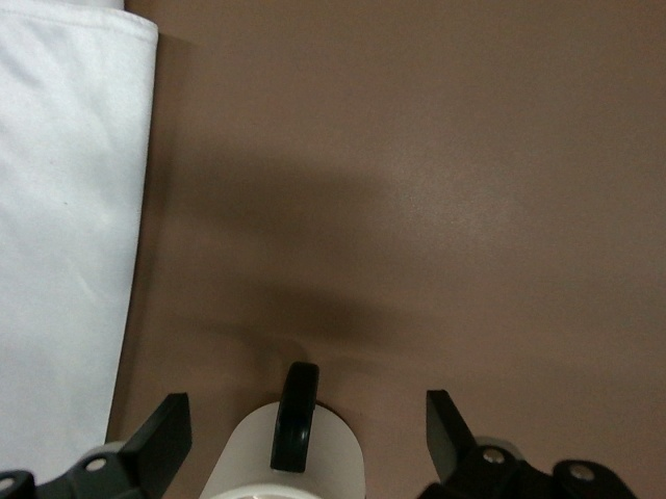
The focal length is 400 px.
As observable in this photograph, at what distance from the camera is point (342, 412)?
0.831ft

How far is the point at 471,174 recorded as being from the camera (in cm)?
23.0

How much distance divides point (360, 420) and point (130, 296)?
0.534 feet

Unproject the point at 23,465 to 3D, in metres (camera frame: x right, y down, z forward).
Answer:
(-0.206, 0.141, 0.264)

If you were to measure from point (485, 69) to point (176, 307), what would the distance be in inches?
8.97

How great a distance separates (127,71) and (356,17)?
12.9 centimetres

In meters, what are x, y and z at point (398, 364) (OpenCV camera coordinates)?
(0.039, 0.070, 0.247)

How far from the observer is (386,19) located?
22.0 centimetres

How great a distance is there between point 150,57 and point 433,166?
0.166 m

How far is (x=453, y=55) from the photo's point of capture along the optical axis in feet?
0.727

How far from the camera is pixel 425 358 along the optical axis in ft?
0.807

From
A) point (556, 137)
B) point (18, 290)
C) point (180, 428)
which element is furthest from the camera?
point (18, 290)

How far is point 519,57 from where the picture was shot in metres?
0.220

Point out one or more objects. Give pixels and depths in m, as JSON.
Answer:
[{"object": "white mug", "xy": [286, 464], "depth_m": 0.181}, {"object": "glossy black handle", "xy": [295, 427], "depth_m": 0.187}]

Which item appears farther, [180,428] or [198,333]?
[198,333]

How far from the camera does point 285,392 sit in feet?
0.654

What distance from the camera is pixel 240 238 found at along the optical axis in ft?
0.787
